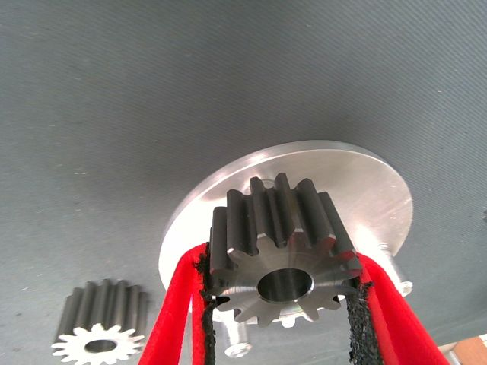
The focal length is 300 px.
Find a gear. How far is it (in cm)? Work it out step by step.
Location: (283, 258)
Edges: (211, 256), (350, 241)
Size in the image = √((350 − 211)² + (256 − 241)²) = 140 px
Real size ≈ 3.7 cm
Depth = focal length × real size / size in the image = 300 × 3.7 / 140 = 7.9 cm
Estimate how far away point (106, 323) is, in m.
0.139
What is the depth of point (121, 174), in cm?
11.5
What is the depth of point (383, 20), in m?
0.099
